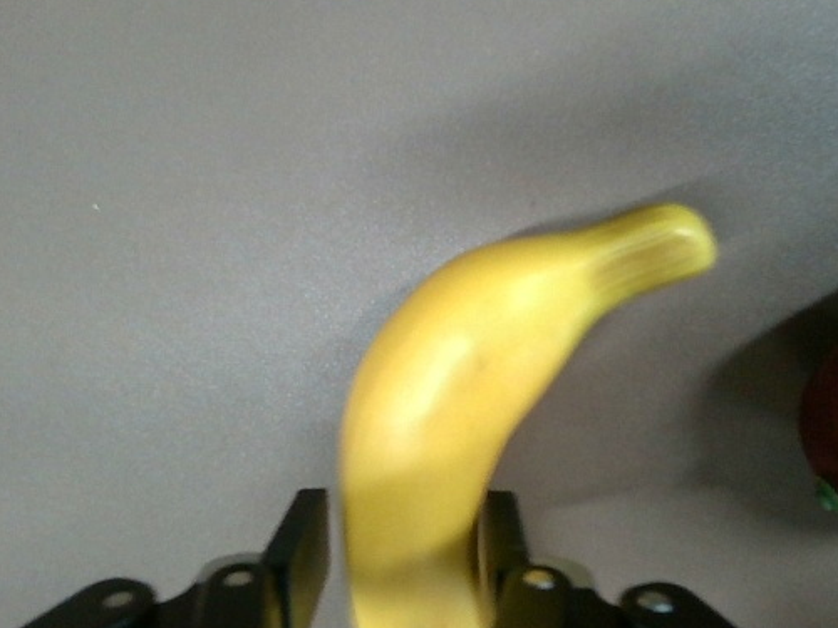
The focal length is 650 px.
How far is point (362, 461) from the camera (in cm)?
15.1
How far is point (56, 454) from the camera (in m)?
0.209
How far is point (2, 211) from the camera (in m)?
0.202
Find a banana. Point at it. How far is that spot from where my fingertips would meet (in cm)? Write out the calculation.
Where the fingertips would meet: pixel (403, 548), depth ≈ 16.4 cm
Banana: pixel (466, 355), depth ≈ 14.7 cm
Ahead = object depth − fingertip depth = 14.7 − 16.4 = -1.7 cm
Right of the fingertips ≈ 1.5 cm
Down from the fingertips ≈ -5.0 cm
Straight-line distance = √(ahead² + right² + down²) = √((-1.7)² + 1.5² + (-5.0)²) = 5.5 cm
